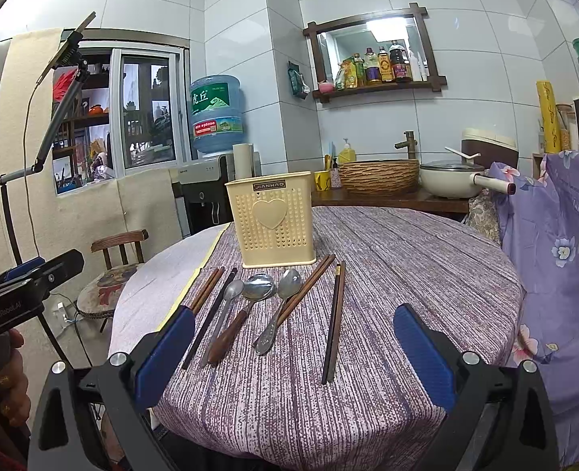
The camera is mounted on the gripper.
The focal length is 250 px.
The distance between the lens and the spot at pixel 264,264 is 0.437 m.
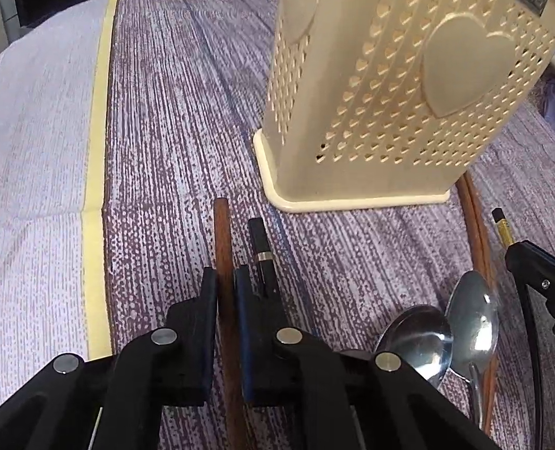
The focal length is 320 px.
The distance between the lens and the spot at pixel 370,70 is 0.097 m.
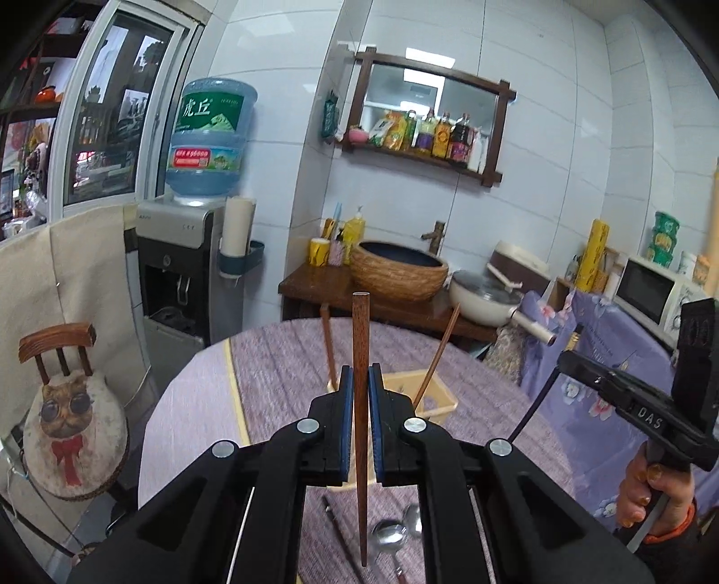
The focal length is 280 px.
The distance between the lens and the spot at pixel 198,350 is 0.791 m.
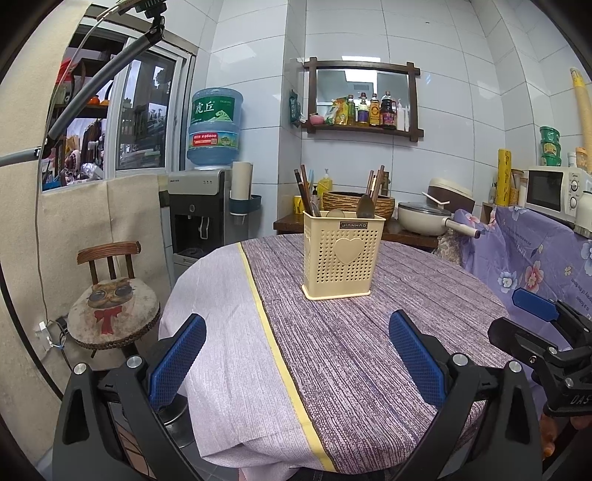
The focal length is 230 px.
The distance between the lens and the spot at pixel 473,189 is 1.137 m.
